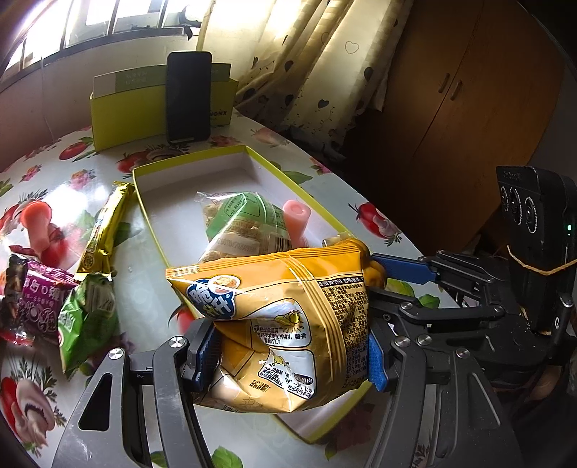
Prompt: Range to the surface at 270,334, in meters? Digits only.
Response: 0.08

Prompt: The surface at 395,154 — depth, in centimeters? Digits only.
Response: 78

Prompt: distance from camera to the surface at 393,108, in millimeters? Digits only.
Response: 708

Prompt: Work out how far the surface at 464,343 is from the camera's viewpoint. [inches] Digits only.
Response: 3

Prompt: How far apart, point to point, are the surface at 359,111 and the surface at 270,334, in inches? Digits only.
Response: 37

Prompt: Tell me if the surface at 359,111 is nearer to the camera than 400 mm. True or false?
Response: False.

